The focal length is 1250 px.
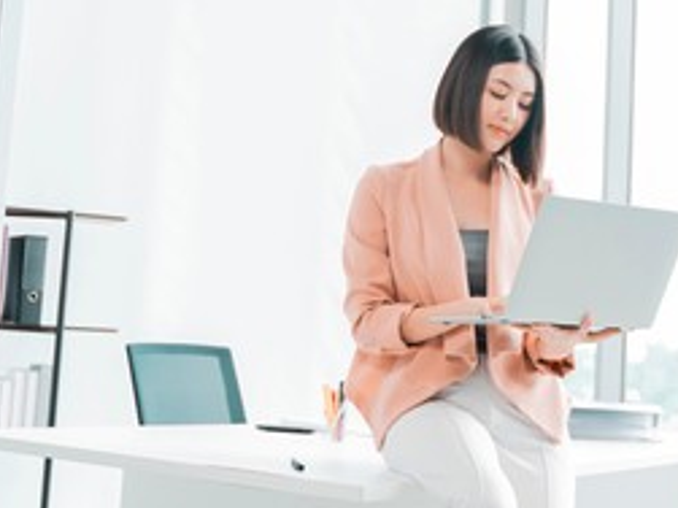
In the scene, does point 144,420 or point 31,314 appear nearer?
point 144,420

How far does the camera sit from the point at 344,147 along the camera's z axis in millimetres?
5009

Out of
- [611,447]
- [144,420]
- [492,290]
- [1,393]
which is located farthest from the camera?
[1,393]

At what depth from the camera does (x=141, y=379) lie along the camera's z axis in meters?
3.14

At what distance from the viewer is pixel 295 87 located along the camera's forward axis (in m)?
4.87

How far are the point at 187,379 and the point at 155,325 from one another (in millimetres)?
1098

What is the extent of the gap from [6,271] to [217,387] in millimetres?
846

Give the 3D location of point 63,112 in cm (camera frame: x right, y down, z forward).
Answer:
(-92, -48, 425)

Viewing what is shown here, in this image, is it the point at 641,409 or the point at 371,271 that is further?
the point at 641,409

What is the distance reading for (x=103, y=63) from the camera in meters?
4.34

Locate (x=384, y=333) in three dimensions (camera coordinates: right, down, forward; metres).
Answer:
(0.08, 0.13, 2.06)

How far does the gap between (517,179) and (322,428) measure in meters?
0.91

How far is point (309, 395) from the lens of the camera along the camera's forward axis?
191 inches

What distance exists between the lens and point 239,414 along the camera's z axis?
345cm

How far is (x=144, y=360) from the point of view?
10.5ft

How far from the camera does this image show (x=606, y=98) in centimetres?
464

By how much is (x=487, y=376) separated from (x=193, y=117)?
2.72 meters

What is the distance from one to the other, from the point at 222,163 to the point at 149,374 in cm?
158

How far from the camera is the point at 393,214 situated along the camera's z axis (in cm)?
217

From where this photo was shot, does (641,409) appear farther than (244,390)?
No

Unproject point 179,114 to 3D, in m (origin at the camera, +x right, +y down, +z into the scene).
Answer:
(-0.57, -0.50, 4.53)

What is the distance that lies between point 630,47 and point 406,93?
1011 mm

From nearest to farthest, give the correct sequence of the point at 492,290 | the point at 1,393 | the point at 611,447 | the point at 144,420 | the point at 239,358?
the point at 492,290 < the point at 611,447 < the point at 144,420 < the point at 1,393 < the point at 239,358
